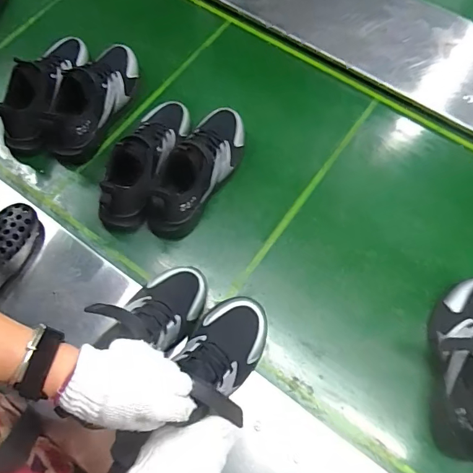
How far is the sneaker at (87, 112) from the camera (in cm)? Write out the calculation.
Edges: (126, 45), (52, 156)
Real size across the view ≈ 23.4 cm
Apparent size = √((126 − 52)² + (156 − 45)²) = 133 px
Focal length ≈ 430 px
Distance = focal length × real size ÷ apparent size = 430 × 23.4 ÷ 133 = 75.7 cm
